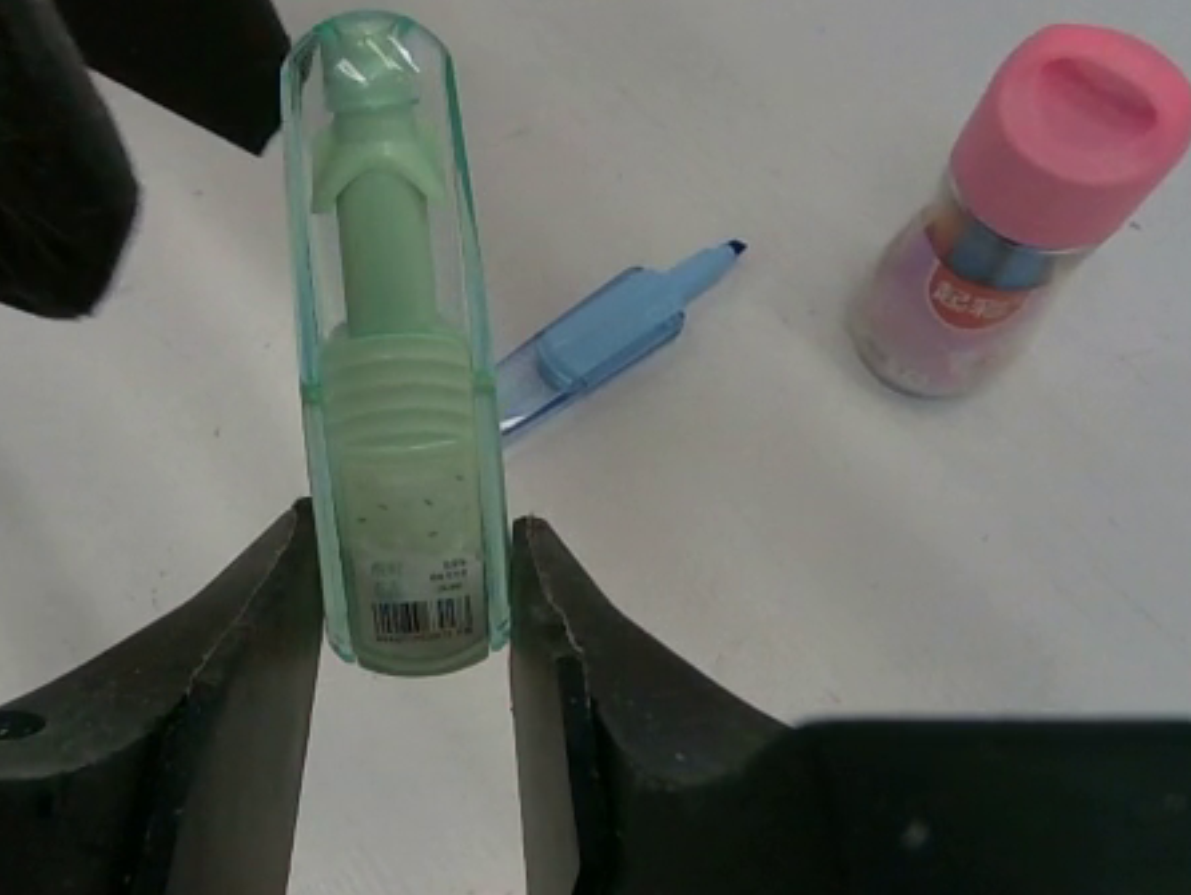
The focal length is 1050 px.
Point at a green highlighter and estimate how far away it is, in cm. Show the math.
Pixel: (391, 383)
Endpoints: (368, 11), (421, 674)
Apparent size = √((421 − 368)² + (674 − 11)²) = 665 px
Actual size ≈ 8.4 cm
Distance = focal length × actual size ÷ apparent size = 1050 × 8.4 ÷ 665 = 13.3 cm
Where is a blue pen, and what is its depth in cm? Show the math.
Pixel: (612, 332)
Endpoints: (592, 293), (638, 362)
Apparent size = √((638 − 592)² + (362 − 293)²) = 83 px
Actual size ≈ 2.7 cm
Distance = focal length × actual size ÷ apparent size = 1050 × 2.7 ÷ 83 = 34.2 cm
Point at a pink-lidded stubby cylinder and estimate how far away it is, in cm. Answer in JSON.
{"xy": [1026, 209], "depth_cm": 23.2}
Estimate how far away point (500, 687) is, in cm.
30.7
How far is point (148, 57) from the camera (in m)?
0.151
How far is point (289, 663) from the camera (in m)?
0.114
